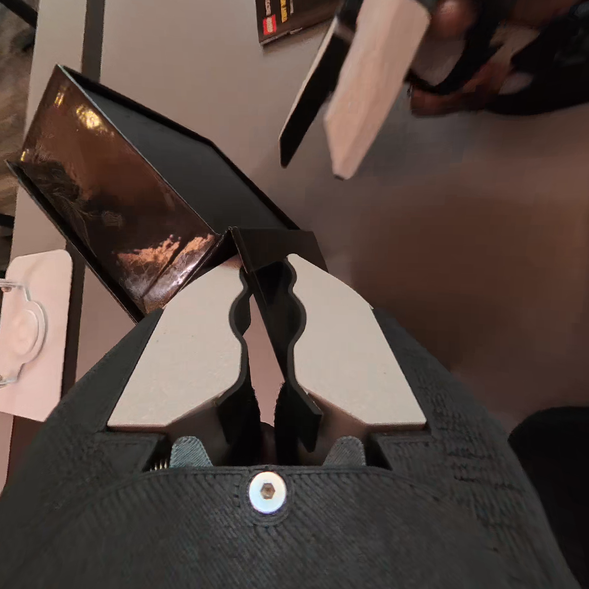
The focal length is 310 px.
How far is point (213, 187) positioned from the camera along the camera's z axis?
0.15 meters

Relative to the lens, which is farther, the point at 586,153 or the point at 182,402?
the point at 586,153

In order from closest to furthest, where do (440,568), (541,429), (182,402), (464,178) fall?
(440,568), (182,402), (541,429), (464,178)

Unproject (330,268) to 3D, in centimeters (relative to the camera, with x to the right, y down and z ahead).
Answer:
(2.8, -2.3, 26.2)

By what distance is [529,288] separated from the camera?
0.696 ft

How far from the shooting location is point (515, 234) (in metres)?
0.22

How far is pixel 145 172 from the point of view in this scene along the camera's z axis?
0.12 meters

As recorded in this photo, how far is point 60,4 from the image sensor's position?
0.47 m

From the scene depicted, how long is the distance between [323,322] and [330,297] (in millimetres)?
12

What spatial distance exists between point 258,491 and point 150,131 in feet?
0.56

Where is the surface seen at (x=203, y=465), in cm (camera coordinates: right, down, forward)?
(-1.7, 3.1, 5.6)

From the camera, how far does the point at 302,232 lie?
17.1cm

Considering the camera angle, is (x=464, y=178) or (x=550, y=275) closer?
(x=550, y=275)

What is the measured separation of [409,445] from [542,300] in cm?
19.9

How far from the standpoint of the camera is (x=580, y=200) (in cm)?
20.6

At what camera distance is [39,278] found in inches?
16.27

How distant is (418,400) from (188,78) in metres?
0.42

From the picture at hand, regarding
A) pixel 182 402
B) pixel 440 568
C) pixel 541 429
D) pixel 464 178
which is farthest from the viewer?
pixel 464 178

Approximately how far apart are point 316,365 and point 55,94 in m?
0.16

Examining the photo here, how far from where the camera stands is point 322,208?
26.8 centimetres

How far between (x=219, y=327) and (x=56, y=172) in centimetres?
12.3

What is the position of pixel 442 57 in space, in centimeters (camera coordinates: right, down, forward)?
(5.6, -9.1, 11.9)
